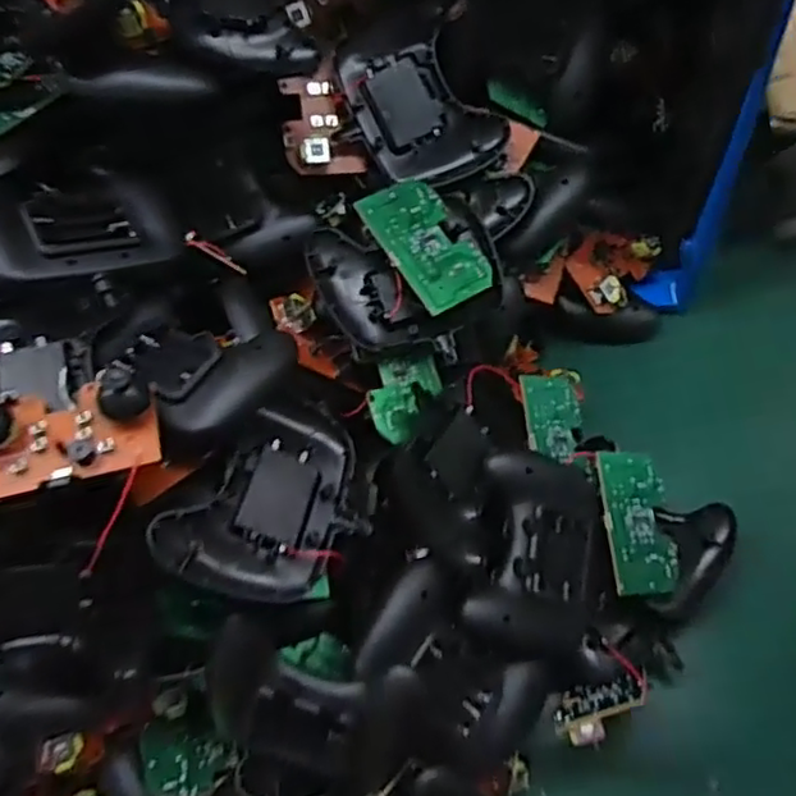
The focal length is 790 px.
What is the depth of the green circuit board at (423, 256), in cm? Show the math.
Opposite edges: (384, 188), (469, 299)
Physical size ≈ 9.0 cm
Size in pixels = √((469 − 384)² + (299 − 188)²) = 140 px
Distance from the camera = focal length × physical size / size in pixels = 790 × 9.0 / 140 = 50.8 cm
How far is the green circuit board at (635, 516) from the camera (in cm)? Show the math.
Opposite edges: (625, 452), (651, 596)
Physical size ≈ 9.6 cm
Size in pixels = √((651 − 625)² + (596 − 452)²) = 146 px
Distance from the camera = focal length × physical size / size in pixels = 790 × 9.6 / 146 = 51.9 cm
